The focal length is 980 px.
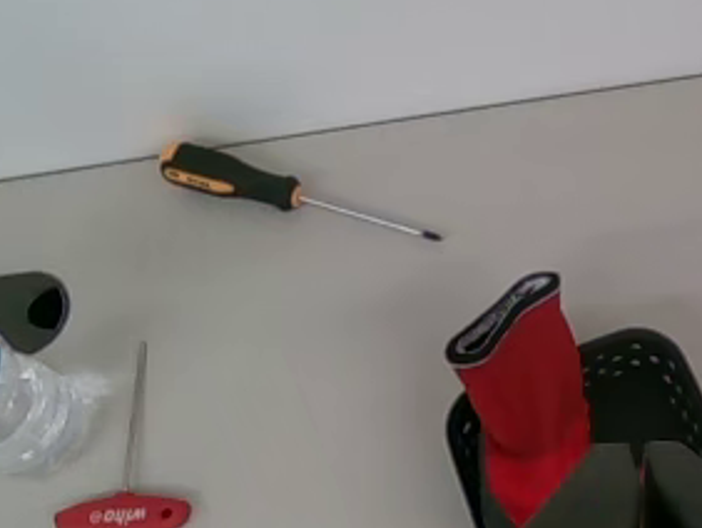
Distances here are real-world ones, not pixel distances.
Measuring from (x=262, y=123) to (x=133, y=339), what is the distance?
14.9cm

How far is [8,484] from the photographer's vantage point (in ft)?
1.925

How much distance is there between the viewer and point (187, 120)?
0.605 meters

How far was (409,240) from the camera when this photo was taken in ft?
1.905

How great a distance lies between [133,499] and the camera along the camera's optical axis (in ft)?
1.773

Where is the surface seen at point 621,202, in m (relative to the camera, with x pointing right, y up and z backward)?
(0.157, 0.036, -0.556)

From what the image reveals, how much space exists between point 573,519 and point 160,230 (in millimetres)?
562

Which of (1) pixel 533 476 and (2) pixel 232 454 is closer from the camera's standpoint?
(1) pixel 533 476

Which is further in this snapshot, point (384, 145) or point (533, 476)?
point (384, 145)

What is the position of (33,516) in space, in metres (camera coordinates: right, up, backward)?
(-0.174, -0.141, -0.576)

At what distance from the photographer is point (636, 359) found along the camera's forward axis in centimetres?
47.3

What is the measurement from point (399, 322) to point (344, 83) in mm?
141

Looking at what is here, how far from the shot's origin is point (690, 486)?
0.084 meters

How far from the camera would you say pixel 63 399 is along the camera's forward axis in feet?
1.838

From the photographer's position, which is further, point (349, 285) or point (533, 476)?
point (349, 285)

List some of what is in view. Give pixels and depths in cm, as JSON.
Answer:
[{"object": "black basket", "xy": [648, 382], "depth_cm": 47.1}]

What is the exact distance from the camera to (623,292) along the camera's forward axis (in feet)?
1.755

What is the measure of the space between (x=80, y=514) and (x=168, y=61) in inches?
9.69
